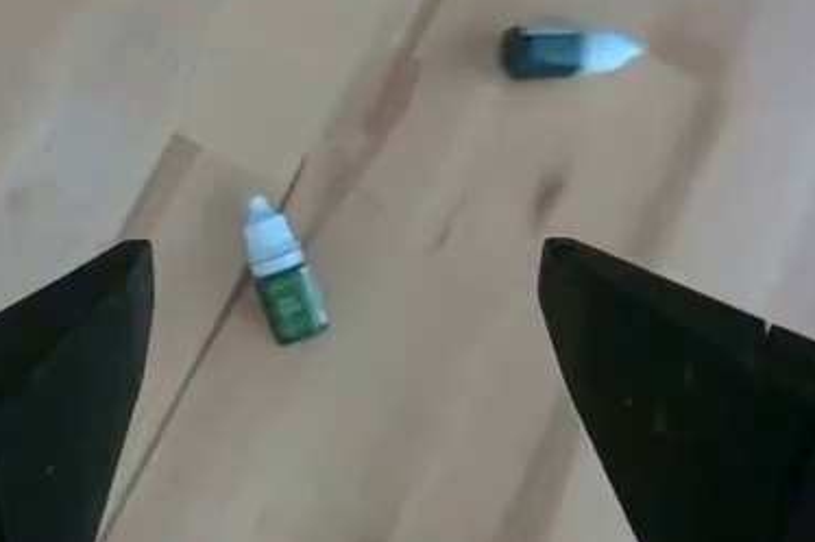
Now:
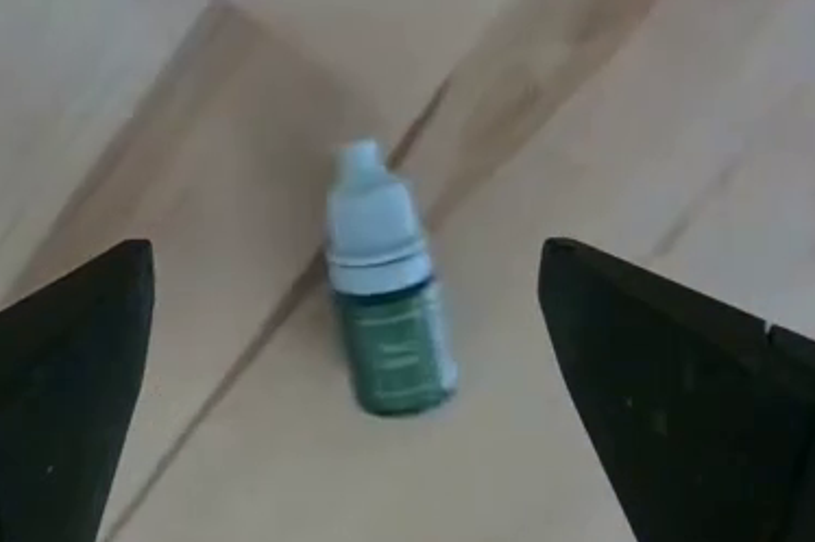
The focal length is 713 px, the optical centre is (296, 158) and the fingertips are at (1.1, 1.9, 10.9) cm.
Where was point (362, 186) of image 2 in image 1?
[258, 217]
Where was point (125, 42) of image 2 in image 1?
[127, 164]
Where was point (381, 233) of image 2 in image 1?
[272, 241]
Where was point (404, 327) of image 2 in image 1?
[290, 288]
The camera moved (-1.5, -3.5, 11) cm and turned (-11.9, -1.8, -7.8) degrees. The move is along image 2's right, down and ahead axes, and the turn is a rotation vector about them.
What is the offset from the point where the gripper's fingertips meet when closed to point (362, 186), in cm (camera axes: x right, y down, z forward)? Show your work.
Match in image 1: (258, 217)
Lens distortion: small
Corrected for the turn = (258, 217) rotated by (11.9, 1.8, 7.8) degrees = (283, 65)
Parallax in y = 65 - 186 = -121 px
Pixels from centre = 65 - 158 = -93 px
Depth = (focal length * move down - pixels from centre * move ahead) / parallax = (713 * (-3.5) - (-93) * 11) / (-121) = (-2495.5 - (-1023)) / (-121) = -1472.5 / (-121) = 12.2 cm
Right of the camera = (x - centre x) * depth / focal length = (362 - 296) * 12.2 / 713 = 1.1 cm
Down from the camera = (y - centre y) * depth / focal length = (186 - 158) * 12.2 / 713 = 0.5 cm
From the fingertips = (right, down, depth) - fingertips = (1.1, 0.5, 12.2) - (1.1, 1.9, 10.9) = (0.0, -1.4, 1.3) cm
Between the fingers? no
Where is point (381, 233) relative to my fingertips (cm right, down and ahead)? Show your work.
Match in image 1: (272, 241)
Lens distortion: small
Corrected for the turn = (272, 241) rotated by (11.9, 1.8, 7.8) degrees = (294, 90)
Parallax in y = 90 - 233 = -143 px
Pixels from centre = 90 - 158 = -68 px
Depth = (focal length * move down - pixels from centre * move ahead) / parallax = (713 * (-3.5) - (-68) * 11) / (-143) = (-2495.5 - (-748)) / (-143) = -1747.5 / (-143) = 12.2 cm
Right of the camera = (x - centre x) * depth / focal length = (381 - 296) * 12.2 / 713 = 1.5 cm
Down from the camera = (y - centre y) * depth / focal length = (233 - 158) * 12.2 / 713 = 1.3 cm
From the fingertips = (right, down, depth) - fingertips = (1.5, 1.3, 12.2) - (1.1, 1.9, 10.9) = (0.4, -0.6, 1.3) cm
Between the fingers? maybe
